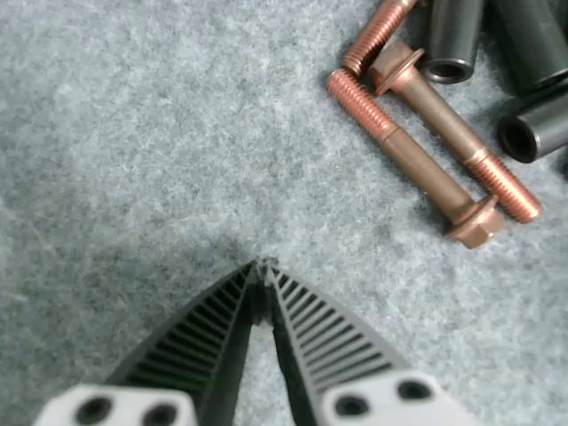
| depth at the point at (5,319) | 13.0 centimetres |
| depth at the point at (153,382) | 8.3 centimetres |
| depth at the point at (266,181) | 13.2 centimetres |
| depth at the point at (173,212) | 13.2 centimetres |
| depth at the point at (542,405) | 12.2 centimetres |
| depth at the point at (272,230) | 13.0 centimetres |
